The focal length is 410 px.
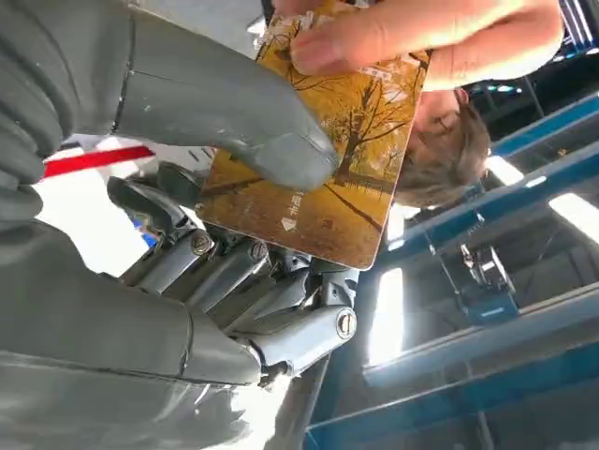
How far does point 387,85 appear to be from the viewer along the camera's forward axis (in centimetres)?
12.5

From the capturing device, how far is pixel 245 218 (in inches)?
4.75

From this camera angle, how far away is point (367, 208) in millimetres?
122

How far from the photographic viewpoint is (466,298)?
216.2cm

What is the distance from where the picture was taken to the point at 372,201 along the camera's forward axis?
122mm

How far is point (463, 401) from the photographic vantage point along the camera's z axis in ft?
6.345

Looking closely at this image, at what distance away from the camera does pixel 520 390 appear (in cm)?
184.7
